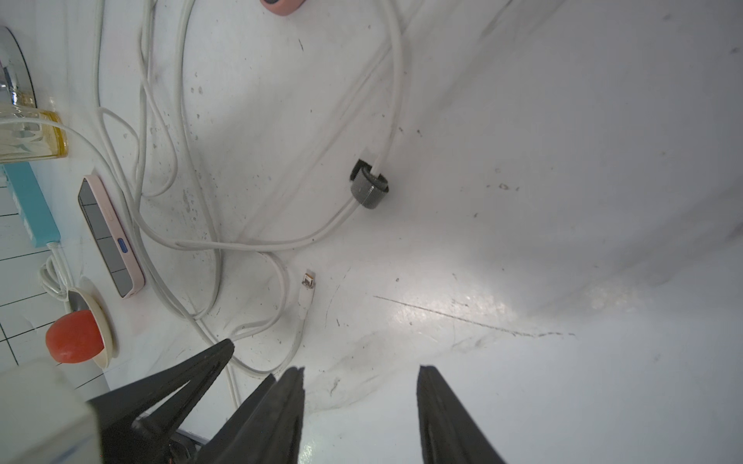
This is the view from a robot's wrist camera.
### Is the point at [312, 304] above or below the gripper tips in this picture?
above

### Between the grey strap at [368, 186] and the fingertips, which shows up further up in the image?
the grey strap at [368, 186]

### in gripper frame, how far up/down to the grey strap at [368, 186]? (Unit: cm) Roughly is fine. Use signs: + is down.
-5

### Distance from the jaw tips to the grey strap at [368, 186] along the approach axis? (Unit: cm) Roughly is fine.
6

